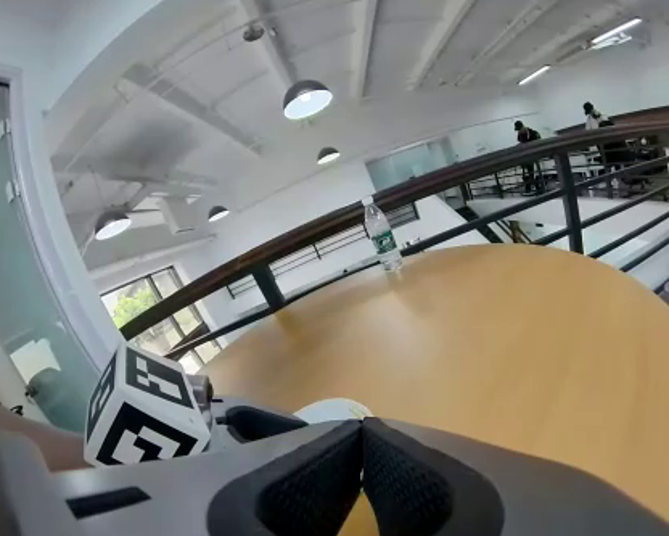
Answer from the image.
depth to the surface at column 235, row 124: 4.439m
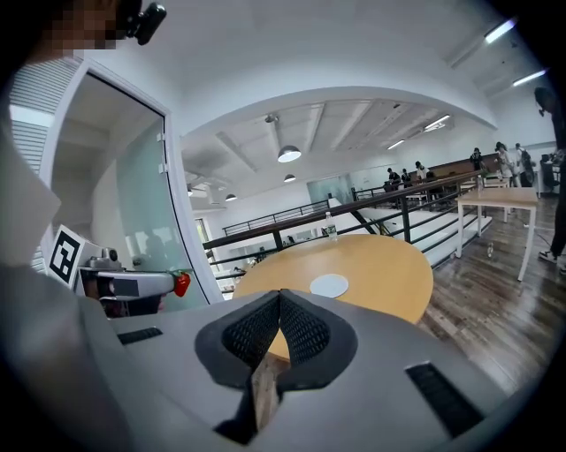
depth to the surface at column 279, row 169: 6.126m
